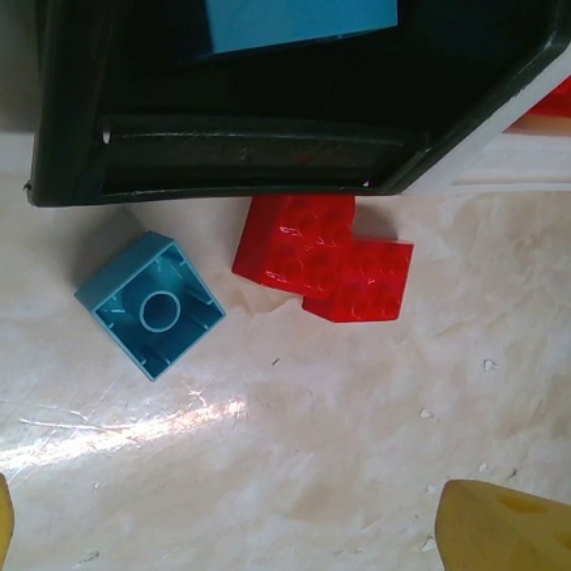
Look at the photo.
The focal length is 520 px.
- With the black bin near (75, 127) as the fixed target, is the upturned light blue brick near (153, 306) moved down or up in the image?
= up
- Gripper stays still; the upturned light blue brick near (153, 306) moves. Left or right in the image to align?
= right
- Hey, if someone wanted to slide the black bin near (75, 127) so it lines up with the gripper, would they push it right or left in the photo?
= right
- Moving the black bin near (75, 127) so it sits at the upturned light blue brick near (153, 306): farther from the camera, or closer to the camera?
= farther
